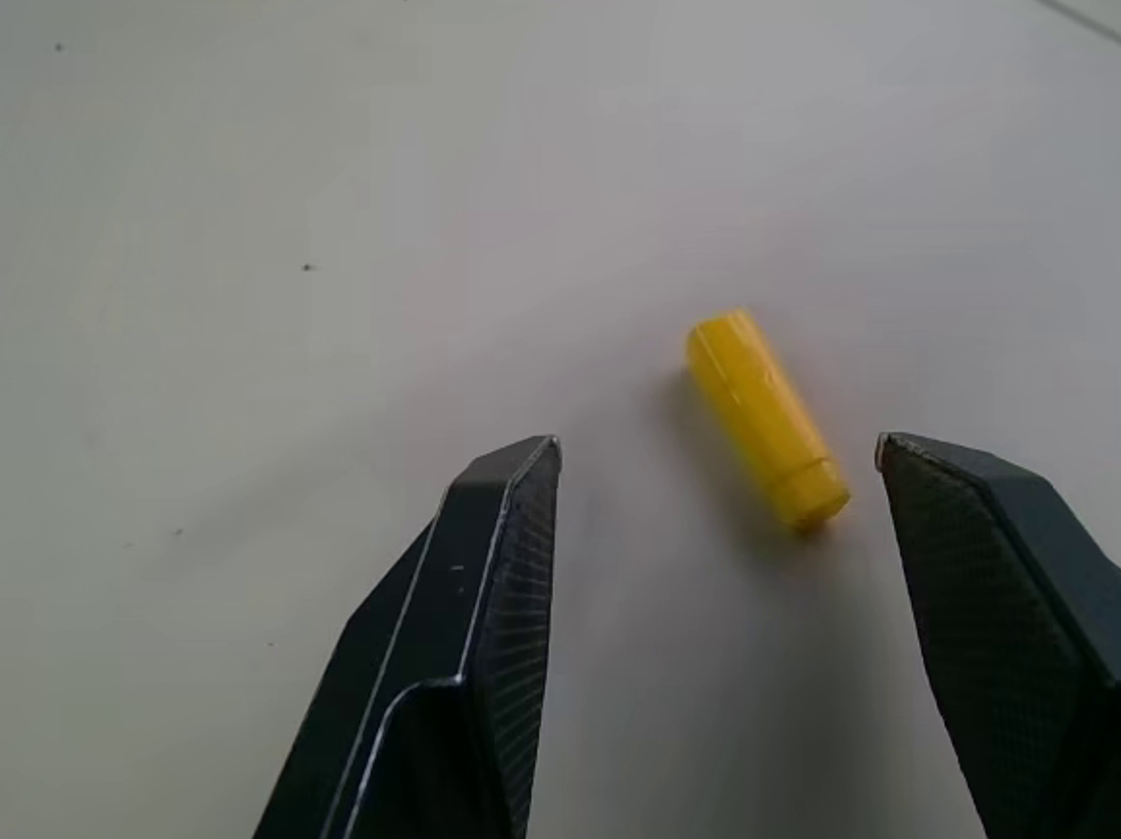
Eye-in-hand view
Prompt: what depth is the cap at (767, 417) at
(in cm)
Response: approx. 11.3 cm

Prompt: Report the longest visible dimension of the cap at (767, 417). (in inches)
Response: approx. 1.4 in

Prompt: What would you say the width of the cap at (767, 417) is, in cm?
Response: approx. 1.2 cm

